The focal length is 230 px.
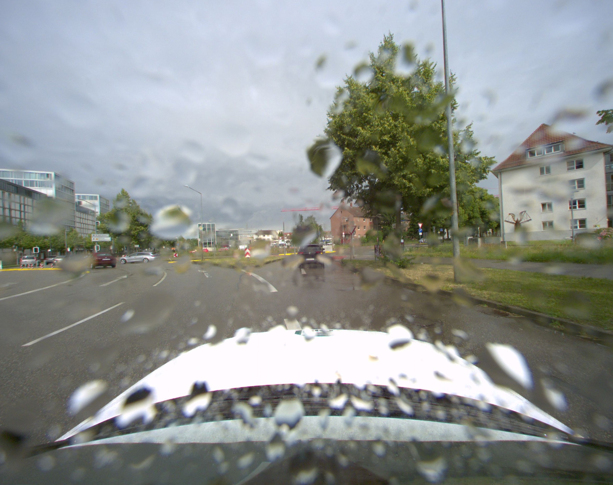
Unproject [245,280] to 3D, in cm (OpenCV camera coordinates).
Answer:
(-267, 167, 1040)

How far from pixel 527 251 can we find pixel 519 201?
1170 inches

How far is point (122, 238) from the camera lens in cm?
4893

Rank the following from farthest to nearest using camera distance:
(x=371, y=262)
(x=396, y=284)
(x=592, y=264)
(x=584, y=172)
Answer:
(x=584, y=172)
(x=371, y=262)
(x=592, y=264)
(x=396, y=284)

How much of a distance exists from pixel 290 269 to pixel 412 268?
22.5 ft

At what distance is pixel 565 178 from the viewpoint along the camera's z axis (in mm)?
32019

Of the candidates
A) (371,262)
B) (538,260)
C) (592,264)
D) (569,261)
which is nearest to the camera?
(592,264)

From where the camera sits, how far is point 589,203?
1202 inches

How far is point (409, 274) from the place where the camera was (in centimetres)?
968

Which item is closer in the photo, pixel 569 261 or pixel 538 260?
pixel 569 261

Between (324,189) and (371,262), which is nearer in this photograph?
(324,189)

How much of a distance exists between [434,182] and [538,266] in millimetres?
5597

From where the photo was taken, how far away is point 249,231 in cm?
2103

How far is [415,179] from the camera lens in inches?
361

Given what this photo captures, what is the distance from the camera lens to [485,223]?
6616cm

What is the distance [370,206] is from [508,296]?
10.8 m

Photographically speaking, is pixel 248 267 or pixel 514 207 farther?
pixel 514 207

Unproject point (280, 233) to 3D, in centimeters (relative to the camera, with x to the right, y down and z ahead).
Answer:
(-235, -85, 2139)

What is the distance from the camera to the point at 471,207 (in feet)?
219

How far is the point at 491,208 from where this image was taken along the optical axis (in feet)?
232

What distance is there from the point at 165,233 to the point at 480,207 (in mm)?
96304

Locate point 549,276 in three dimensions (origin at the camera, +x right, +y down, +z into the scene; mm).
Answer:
(7789, 1086, 7339)

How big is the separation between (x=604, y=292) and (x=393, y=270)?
646 centimetres
